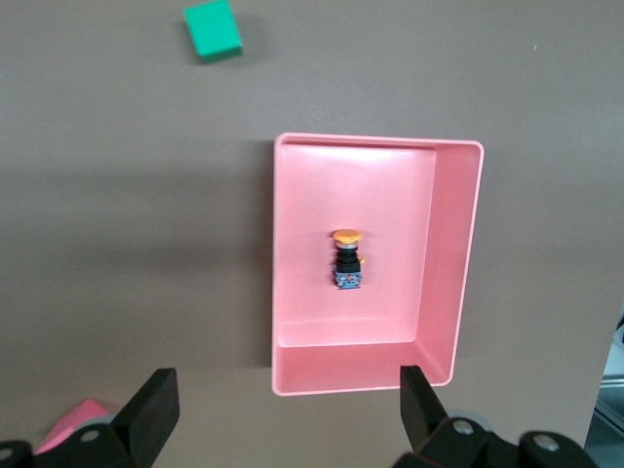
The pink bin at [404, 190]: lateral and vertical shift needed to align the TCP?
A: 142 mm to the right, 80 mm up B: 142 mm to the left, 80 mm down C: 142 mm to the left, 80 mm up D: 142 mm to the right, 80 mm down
A
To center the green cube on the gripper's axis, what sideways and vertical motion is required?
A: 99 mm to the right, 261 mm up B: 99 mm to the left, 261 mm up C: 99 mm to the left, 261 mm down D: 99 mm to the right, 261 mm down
B
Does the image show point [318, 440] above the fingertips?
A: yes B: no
B
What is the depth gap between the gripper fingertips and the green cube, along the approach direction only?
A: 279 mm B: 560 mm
A
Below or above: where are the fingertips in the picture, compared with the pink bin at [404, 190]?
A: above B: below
B
